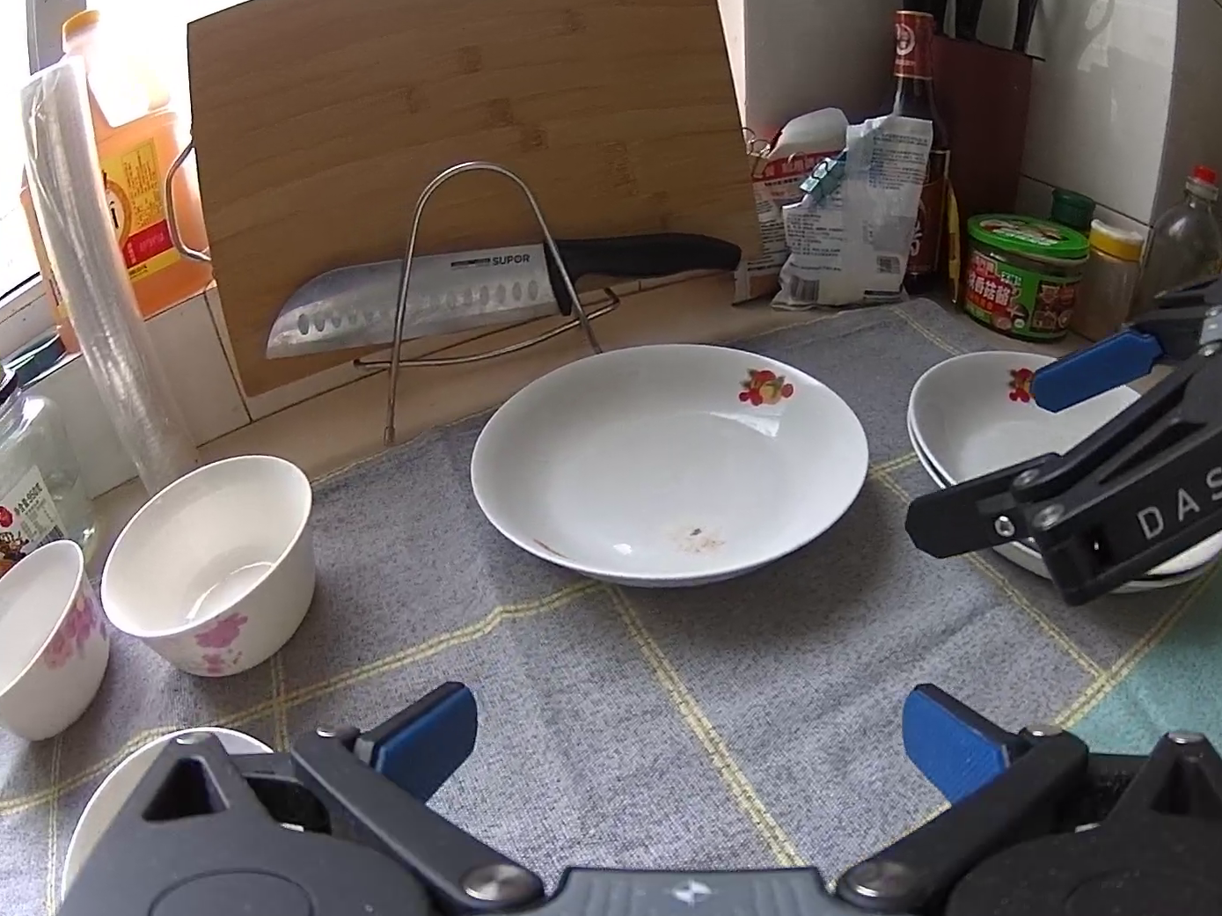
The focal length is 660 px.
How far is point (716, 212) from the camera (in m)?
0.407
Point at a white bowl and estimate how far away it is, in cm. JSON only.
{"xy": [211, 575], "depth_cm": 25.3}
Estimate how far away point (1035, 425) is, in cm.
34.5
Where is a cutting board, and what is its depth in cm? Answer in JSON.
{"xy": [573, 63], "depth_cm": 32.9}
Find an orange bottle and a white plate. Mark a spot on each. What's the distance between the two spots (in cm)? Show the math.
Orange bottle: pixel (157, 282), depth ≈ 30.4 cm
White plate: pixel (665, 465), depth ≈ 32.5 cm
Difference in the image plane ≈ 36.7 cm
Depth difference = 32.5 − 30.4 = 2.1 cm
Straight-line distance = √(difference in the image plane² + depth difference²) = √(36.7² + 2.1²) = 36.8 cm
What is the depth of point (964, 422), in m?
0.338
